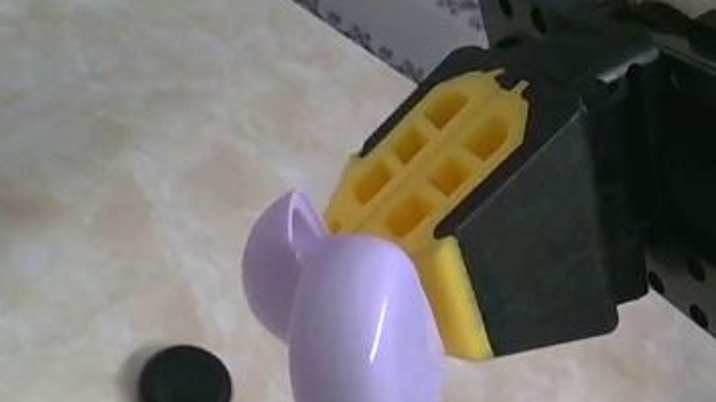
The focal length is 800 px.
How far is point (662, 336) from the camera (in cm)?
64.1
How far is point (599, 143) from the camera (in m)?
0.165
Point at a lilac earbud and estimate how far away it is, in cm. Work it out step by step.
Position in the image: (341, 299)
Edge pixels: (289, 354), (422, 295)
Apparent size = sqrt((422 - 289)^2 + (354 - 295)^2) = 145 px
Actual size ≈ 2.7 cm
Distance = focal length * actual size / apparent size = 800 * 2.7 / 145 = 14.9 cm
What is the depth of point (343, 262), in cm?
13.9
